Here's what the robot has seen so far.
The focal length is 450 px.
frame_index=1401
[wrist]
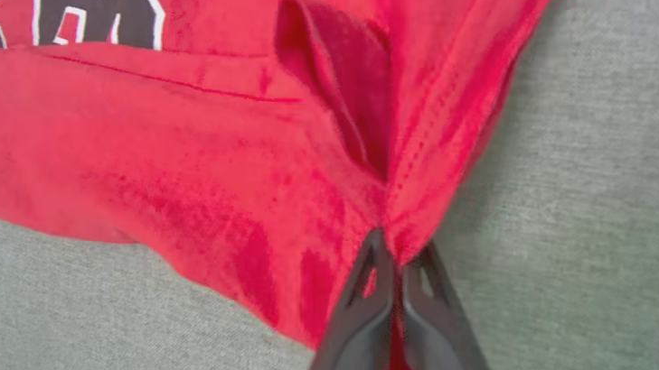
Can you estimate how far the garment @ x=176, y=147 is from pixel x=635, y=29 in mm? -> 148 mm.
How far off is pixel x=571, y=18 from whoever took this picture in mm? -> 112 mm.
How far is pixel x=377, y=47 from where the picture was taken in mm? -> 132 mm.
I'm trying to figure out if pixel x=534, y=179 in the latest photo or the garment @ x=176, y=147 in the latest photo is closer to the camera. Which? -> Pixel x=534, y=179 in the latest photo.
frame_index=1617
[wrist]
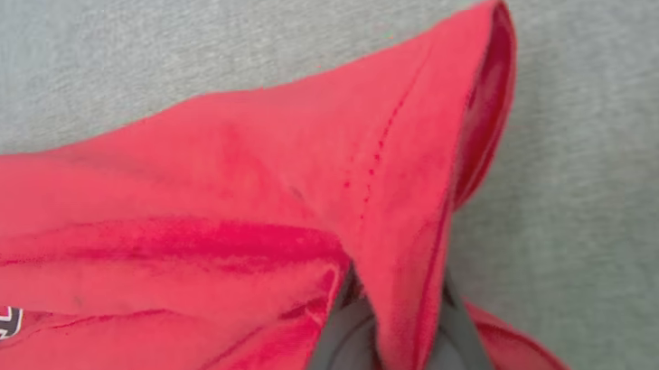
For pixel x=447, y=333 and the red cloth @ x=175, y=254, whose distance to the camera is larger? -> The red cloth @ x=175, y=254.
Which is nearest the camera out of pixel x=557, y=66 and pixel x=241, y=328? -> Pixel x=557, y=66.
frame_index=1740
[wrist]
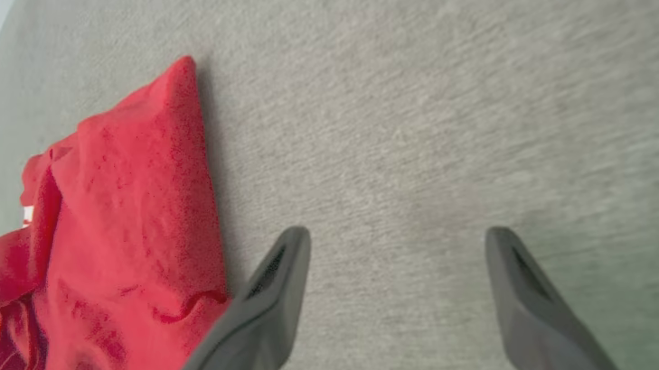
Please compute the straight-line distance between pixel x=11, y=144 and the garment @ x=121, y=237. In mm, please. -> 341 mm.
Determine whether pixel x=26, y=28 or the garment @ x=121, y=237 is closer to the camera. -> The garment @ x=121, y=237.
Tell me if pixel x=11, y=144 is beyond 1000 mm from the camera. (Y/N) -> N.
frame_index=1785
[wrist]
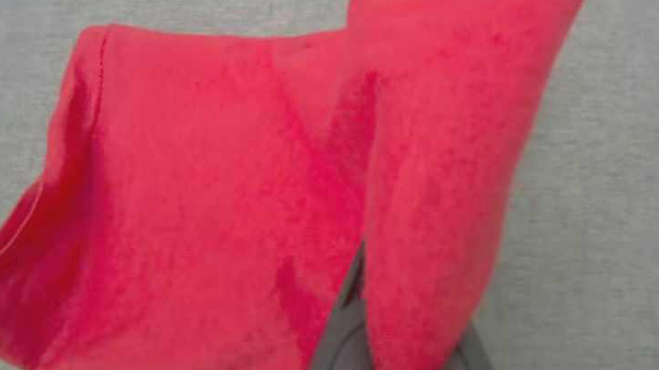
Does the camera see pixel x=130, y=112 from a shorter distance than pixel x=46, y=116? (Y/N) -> Y.
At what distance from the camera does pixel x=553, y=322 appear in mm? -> 174 mm.
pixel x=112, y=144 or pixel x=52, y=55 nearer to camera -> Pixel x=112, y=144.
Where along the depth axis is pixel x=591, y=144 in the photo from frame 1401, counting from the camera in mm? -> 106 mm.
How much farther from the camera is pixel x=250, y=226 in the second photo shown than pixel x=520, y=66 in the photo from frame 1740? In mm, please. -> 57 mm.
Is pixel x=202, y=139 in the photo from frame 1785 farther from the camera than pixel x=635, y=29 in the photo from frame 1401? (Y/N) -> Y.
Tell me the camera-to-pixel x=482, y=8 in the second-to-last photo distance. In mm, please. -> 111 mm.
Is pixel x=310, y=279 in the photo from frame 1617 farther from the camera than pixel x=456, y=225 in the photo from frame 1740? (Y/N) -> Y.
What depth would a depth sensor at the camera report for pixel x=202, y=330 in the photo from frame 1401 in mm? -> 159 mm.
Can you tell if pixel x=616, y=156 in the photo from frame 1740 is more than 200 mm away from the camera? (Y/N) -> N.
